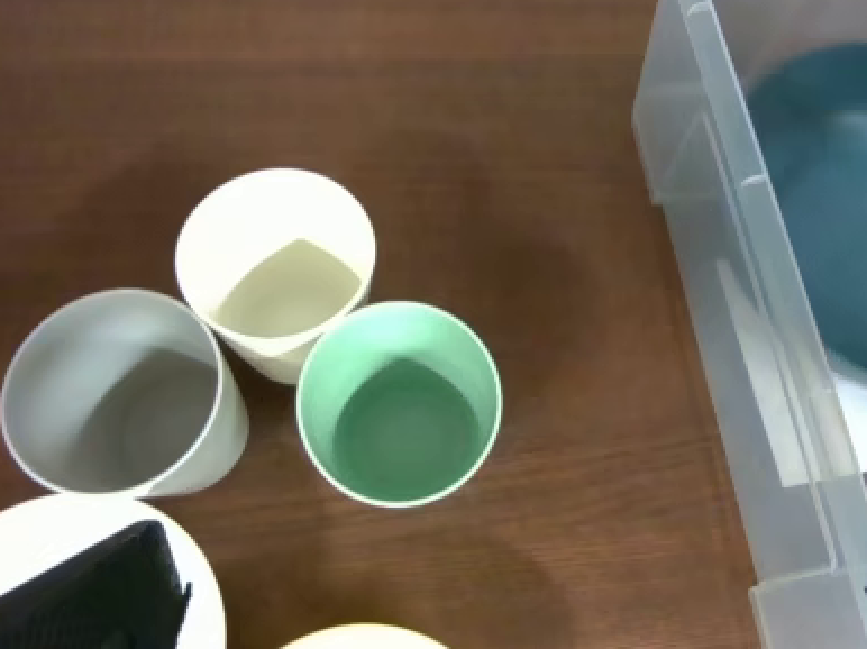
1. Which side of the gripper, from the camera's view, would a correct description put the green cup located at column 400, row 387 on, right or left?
Left.
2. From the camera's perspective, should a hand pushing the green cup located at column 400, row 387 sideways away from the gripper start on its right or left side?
Right.
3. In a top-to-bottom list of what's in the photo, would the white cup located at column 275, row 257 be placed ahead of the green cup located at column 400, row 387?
Yes.
